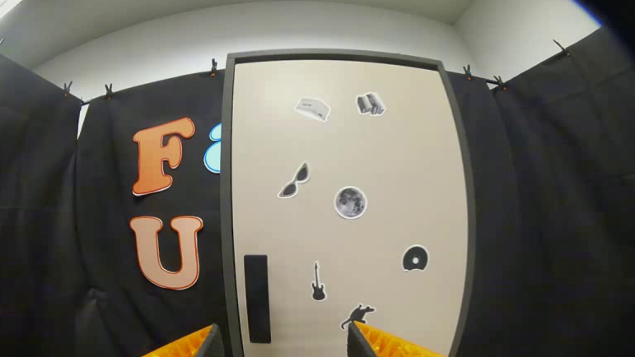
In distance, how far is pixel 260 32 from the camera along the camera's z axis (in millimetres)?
1146

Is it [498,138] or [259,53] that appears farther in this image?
[498,138]

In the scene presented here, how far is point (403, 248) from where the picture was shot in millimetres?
347

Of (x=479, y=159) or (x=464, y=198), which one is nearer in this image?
(x=464, y=198)

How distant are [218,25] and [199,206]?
109.9 centimetres

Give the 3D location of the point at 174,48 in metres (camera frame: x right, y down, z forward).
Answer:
(-0.673, -0.783, 1.067)

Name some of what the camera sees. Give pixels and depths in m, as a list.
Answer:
- shoe cabinet [356, 156]: 0.365 m
- dark vertical handle [257, 299]: 0.312 m

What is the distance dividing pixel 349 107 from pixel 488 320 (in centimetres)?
109.3

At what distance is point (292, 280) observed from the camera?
1.066 ft

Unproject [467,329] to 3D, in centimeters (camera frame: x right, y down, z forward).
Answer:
(67.0, 68.8, 84.0)

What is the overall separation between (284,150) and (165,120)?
0.78 m

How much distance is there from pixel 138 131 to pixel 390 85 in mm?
926

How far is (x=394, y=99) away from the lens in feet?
1.28

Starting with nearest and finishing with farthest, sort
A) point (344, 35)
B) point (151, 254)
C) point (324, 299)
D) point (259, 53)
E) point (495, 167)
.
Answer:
point (324, 299) → point (259, 53) → point (151, 254) → point (495, 167) → point (344, 35)

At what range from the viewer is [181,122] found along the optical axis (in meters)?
0.89

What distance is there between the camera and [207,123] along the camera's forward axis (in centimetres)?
89.2

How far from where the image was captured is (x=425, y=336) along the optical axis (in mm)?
326

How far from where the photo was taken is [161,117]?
2.922 ft
